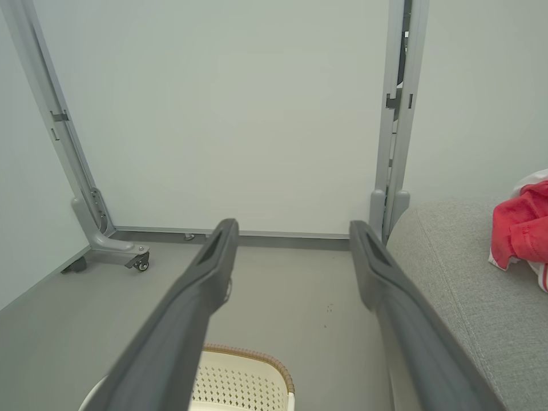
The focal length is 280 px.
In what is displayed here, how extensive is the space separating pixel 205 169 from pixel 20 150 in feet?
1.552

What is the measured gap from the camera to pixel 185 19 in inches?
27.76

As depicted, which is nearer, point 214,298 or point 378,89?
point 214,298

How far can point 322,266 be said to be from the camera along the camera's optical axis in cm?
87.0

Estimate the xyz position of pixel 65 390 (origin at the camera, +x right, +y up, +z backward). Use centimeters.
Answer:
(-44.9, -39.9, -59.3)

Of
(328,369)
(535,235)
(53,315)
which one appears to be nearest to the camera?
(535,235)

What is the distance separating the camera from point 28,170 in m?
0.746

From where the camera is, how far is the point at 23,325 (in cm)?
77.5

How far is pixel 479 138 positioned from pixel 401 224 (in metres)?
0.385

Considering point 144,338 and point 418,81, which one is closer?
point 144,338

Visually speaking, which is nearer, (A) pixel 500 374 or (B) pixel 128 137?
(A) pixel 500 374

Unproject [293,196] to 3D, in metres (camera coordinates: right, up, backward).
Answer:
(0.061, 0.027, -0.870)

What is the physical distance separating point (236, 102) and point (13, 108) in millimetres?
562

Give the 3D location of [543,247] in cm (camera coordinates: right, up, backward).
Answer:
(26.4, -4.1, -25.9)

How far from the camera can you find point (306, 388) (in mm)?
553

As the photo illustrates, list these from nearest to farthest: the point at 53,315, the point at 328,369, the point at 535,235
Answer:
the point at 535,235 → the point at 328,369 → the point at 53,315

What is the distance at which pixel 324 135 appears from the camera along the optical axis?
30.29 inches

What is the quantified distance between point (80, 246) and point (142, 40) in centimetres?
66.0

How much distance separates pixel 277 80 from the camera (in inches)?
28.77

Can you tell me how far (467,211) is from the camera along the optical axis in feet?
1.443

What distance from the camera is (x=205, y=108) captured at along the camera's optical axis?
799 mm

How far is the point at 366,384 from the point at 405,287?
0.594 m

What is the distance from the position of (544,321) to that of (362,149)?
1.907 ft
